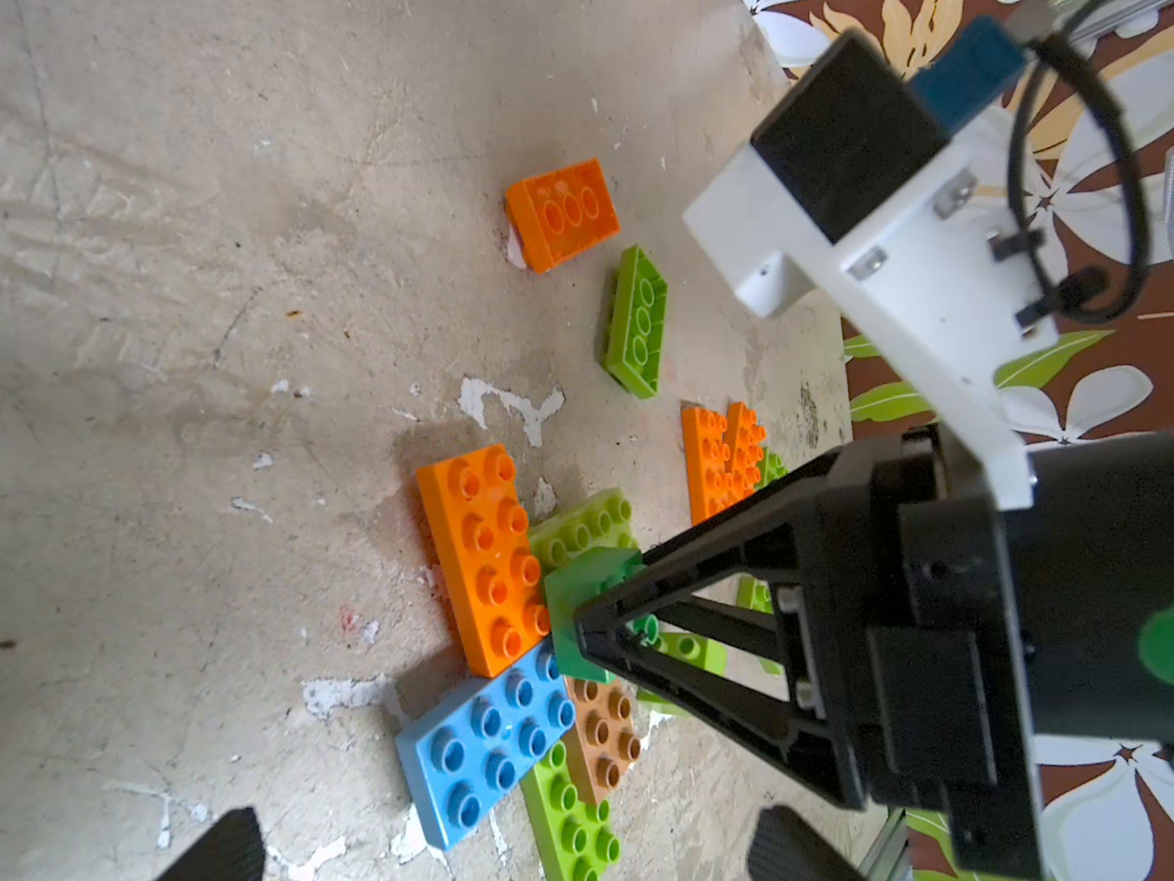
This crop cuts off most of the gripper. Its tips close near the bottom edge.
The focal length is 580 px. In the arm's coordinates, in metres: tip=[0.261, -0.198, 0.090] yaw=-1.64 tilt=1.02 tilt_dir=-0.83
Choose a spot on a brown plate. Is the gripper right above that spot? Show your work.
Brown plate: at (604, 735)
Spot straight below the gripper: (283, 769)
Offset right in the image ≈ 0.118 m
Offset up in the image ≈ -0.005 m (measured in the arm's xy plane; from this camera angle, the point appears above the landing spot)
Image right, in the arm's axes = (cos(yaw), sin(yaw)) = (cos(-1.64), sin(-1.64)) = (-0.069, -0.998)
Image up, in the arm's axes = (-sin(yaw), cos(yaw)) = (0.998, -0.069)
Move = offset right * image right + offset up * image up = 0.118 * (-0.069, -0.998) + (-0.005) * (0.998, -0.069) = (-0.013, -0.117) m
New position = tip + move = (0.261, -0.198) + (-0.013, -0.117) = (0.248, -0.315) m
Distance to move = sqrt((-0.013)^2 + (-0.117)^2) = 0.118 m
Lined up (within 0.02 m)? 0.118 >= 0.02, so no
